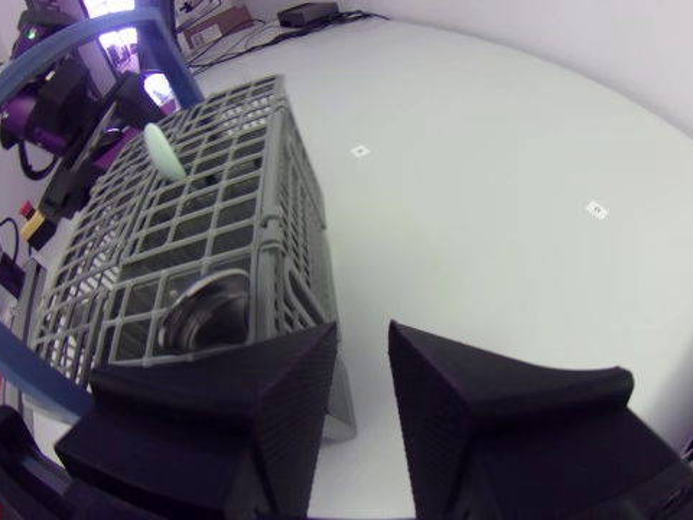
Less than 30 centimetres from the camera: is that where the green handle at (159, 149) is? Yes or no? yes
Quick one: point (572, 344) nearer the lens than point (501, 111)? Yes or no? yes
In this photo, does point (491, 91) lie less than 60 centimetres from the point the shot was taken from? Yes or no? yes
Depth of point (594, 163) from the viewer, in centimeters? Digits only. 23.9
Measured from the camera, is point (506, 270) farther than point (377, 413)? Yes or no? yes
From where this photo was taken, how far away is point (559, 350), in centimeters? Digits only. 16.3
